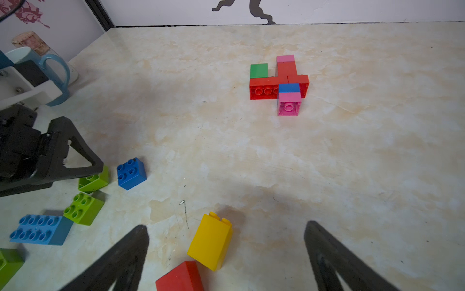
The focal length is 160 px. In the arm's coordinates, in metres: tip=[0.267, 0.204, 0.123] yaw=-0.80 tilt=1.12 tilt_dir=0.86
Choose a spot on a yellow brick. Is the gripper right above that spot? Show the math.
Yellow brick: at (209, 243)
Going straight down, the gripper lands at: (244, 252)
Error right in the image ≈ -0.033 m
Error up in the image ≈ 0.005 m
Image right, in the arm's axes = (cos(yaw), sin(yaw)) = (cos(-0.80), sin(-0.80)) = (0.697, -0.717)
Image up, in the arm's axes = (-sin(yaw), cos(yaw)) = (0.717, 0.697)
Move = error right × image right + error up × image up = -0.033 × (0.697, -0.717) + 0.005 × (0.717, 0.697) = (-0.019, 0.027) m
Target = tip + move = (0.267, 0.204) + (-0.019, 0.027) = (0.248, 0.231) m
Length of the move = √((-0.019)² + 0.027²) = 0.033 m
Lined up (within 0.02 m)? 0.033 ≥ 0.02, so no
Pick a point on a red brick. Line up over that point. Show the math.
Red brick: at (180, 277)
Going straight down, the gripper lands at: (244, 252)
Error right in the image ≈ -0.061 m
Error up in the image ≈ -0.021 m
Image right, in the arm's axes = (cos(yaw), sin(yaw)) = (cos(-0.80), sin(-0.80)) = (0.697, -0.717)
Image up, in the arm's axes = (-sin(yaw), cos(yaw)) = (0.717, 0.697)
Move = error right × image right + error up × image up = -0.061 × (0.697, -0.717) + (-0.021) × (0.717, 0.697) = (-0.058, 0.029) m
Target = tip + move = (0.267, 0.204) + (-0.058, 0.029) = (0.209, 0.233) m
Length of the move = √((-0.058)² + 0.029²) = 0.065 m
Lined up to begin with (within 0.02 m)? 0.065 ≥ 0.02, so no
